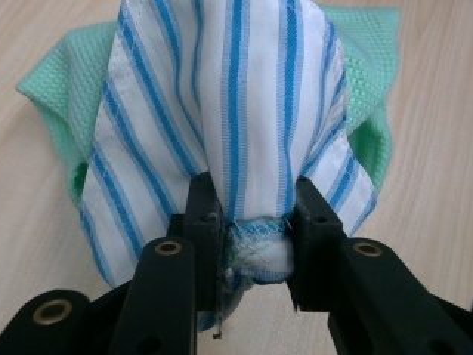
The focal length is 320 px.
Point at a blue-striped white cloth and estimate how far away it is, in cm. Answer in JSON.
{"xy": [223, 104], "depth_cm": 8.3}
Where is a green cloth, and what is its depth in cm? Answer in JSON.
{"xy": [62, 85], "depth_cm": 13.1}
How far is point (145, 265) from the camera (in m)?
0.066
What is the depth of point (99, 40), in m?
0.121
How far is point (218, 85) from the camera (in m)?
0.082
